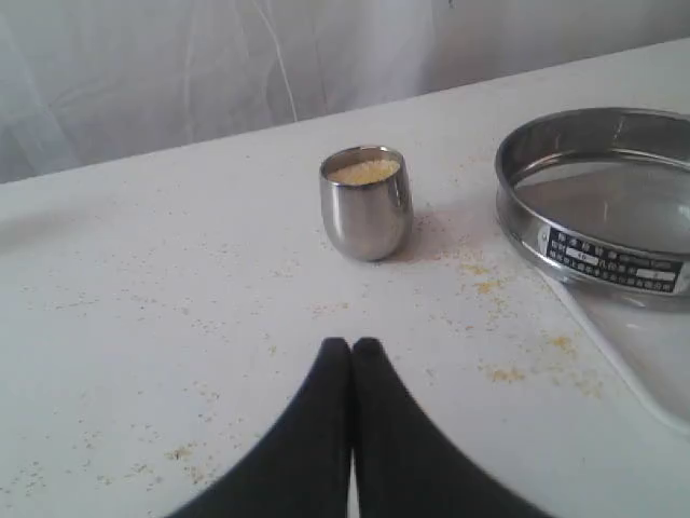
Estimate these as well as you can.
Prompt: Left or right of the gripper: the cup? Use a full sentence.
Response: Relative to the end effector, the cup falls on the right.

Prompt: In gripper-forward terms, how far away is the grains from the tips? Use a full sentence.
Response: The axial distance from the jaws to the grains is 308 mm.

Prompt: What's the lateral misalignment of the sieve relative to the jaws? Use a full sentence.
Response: Centering the tool tip on the sieve calls for a sideways translation of 120 mm right.

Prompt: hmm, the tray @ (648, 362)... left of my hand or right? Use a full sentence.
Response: Compared with the jaws, the tray is off to the right.

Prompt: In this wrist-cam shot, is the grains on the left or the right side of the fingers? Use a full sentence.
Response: Relative to the end effector, the grains falls on the right.

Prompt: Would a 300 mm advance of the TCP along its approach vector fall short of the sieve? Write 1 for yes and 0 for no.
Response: 0

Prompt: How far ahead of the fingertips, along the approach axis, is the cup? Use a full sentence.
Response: The approach depth from the fingertips to the cup is about 267 mm.

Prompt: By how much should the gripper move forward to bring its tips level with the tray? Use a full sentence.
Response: Moving straight along its axis, the tool tip reaches the level of the tray after 166 mm.

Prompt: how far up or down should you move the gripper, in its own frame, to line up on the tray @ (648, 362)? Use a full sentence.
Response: The up/down move of the end effector in its own frame that lines it up with the tray @ (648, 362) is 107 mm down.

